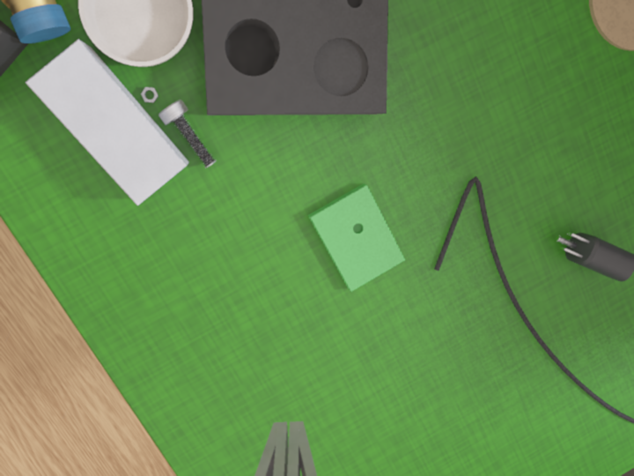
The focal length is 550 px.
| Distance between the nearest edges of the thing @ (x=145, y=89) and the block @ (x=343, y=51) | 3.3 centimetres |
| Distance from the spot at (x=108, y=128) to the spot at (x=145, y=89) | 4.5 centimetres |
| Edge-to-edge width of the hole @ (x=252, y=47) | 3.6 centimetres |
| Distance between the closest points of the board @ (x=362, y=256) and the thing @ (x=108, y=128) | 9.6 centimetres |
